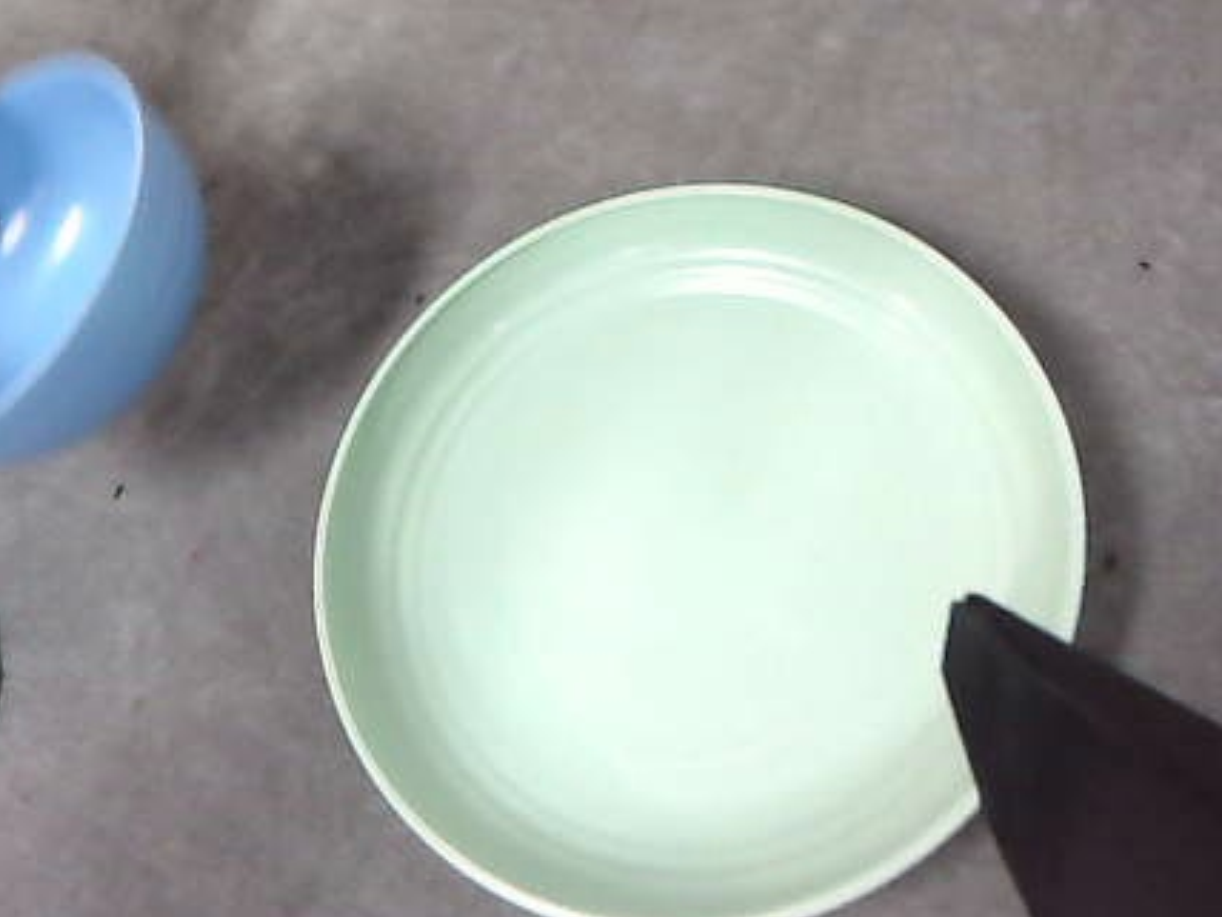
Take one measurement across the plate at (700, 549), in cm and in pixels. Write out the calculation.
True span ≈ 19.7 cm
Opposite edges: (504, 899), (880, 220)
Span in the image = √((880 − 504)² + (899 − 220)²) = 776 px
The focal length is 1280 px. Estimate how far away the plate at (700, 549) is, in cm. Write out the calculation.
Depth = focal length × true span / span in the image = 1280 × 19.7 / 776 = 32.5 cm
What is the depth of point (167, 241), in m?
0.37
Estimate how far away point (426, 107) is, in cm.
46.0
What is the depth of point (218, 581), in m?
0.40
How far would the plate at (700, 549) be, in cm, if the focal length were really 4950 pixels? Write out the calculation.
Depth = focal length × true span / span in the image = 4950 × 19.7 / 776 = 125.7 cm
